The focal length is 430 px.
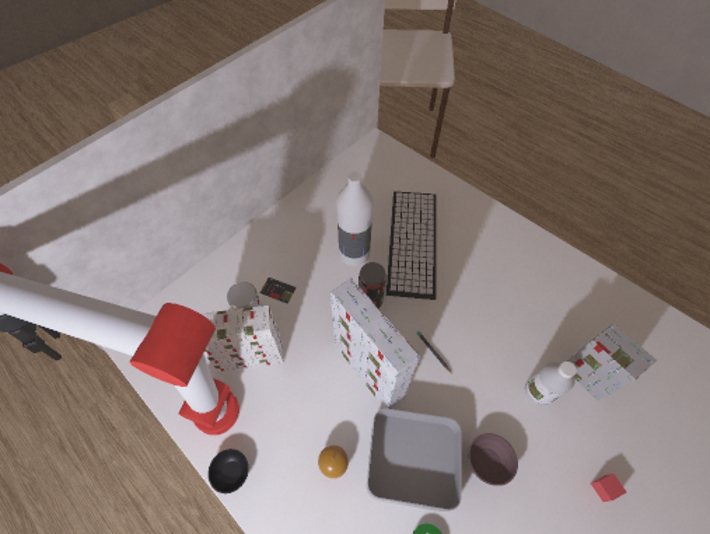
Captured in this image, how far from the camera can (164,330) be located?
542 millimetres

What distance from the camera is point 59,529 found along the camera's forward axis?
1426mm

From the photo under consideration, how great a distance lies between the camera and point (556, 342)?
1.094 metres

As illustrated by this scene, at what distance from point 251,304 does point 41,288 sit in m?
0.459

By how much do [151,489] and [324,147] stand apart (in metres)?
1.317

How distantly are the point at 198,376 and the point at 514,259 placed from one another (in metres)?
0.907

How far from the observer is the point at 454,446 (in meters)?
0.963

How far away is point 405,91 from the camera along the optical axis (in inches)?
103.33

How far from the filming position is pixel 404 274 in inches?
46.24

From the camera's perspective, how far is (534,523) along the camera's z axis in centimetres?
89.3

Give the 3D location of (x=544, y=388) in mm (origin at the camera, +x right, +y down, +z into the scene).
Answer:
(401, 259, 945)

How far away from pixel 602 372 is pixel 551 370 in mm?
125

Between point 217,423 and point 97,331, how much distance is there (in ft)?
1.508

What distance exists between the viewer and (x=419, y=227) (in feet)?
4.119

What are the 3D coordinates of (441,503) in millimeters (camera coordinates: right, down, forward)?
(178, 486, 905)

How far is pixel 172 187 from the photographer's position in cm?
97.7

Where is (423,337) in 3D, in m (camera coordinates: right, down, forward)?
(0.170, 0.174, 1.089)

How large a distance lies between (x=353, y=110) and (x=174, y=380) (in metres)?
1.041
